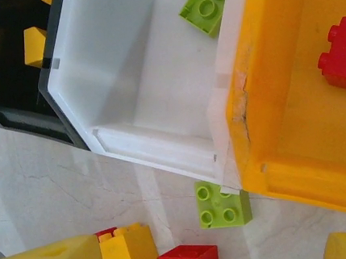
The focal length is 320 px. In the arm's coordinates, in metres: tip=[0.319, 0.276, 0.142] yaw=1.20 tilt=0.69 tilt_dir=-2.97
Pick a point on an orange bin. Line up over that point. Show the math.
Orange bin: pixel (340, 178)
Going straight down, the gripper lands at: (288, 204)
Error right in the picture ≈ 0.034 m
Error up in the picture ≈ 0.017 m
Picture right, in the arm's axes = (cos(yaw), sin(yaw)) = (cos(1.20), sin(1.20)) = (0.362, 0.932)
Picture up, in the arm's axes = (-sin(yaw), cos(yaw)) = (-0.932, 0.362)
Move = error right × picture right + error up × picture up = 0.034 × (0.362, 0.932) + 0.017 × (-0.932, 0.362) = (-0.004, 0.038) m
Goal = tip + move = (0.319, 0.276) + (-0.004, 0.038) = (0.315, 0.314) m
Distance to move = √((-0.004)² + 0.038²) = 0.038 m
Already lined up (within 0.02 m)? 0.038 ≥ 0.02, so no
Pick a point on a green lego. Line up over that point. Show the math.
Green lego: pixel (223, 205)
Going straight down, the gripper lands at: (288, 204)
Error right in the picture ≈ -0.040 m
Error up in the picture ≈ 0.000 m
Picture right, in the arm's axes = (cos(yaw), sin(yaw)) = (cos(1.20), sin(1.20)) = (0.362, 0.932)
Picture up, in the arm's axes = (-sin(yaw), cos(yaw)) = (-0.932, 0.362)
Move = error right × picture right + error up × picture up = -0.040 × (0.362, 0.932) + 0.000 × (-0.932, 0.362) = (-0.014, -0.037) m
Goal = tip + move = (0.319, 0.276) + (-0.014, -0.037) = (0.305, 0.239) m
Distance to move = √((-0.014)² + (-0.037)²) = 0.040 m
Already lined up (within 0.02 m)? 0.040 ≥ 0.02, so no
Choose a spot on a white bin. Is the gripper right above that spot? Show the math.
White bin: pixel (137, 138)
Going straight down, the gripper lands at: (288, 204)
Error right in the picture ≈ -0.088 m
Error up in the picture ≈ 0.044 m
Picture right, in the arm's axes = (cos(yaw), sin(yaw)) = (cos(1.20), sin(1.20)) = (0.362, 0.932)
Picture up, in the arm's axes = (-sin(yaw), cos(yaw)) = (-0.932, 0.362)
Move = error right × picture right + error up × picture up = -0.088 × (0.362, 0.932) + 0.044 × (-0.932, 0.362) = (-0.073, -0.066) m
Goal = tip + move = (0.319, 0.276) + (-0.073, -0.066) = (0.246, 0.210) m
Distance to move = √((-0.073)² + (-0.066)²) = 0.098 m
Lined up (within 0.02 m)? 0.098 ≥ 0.02, so no
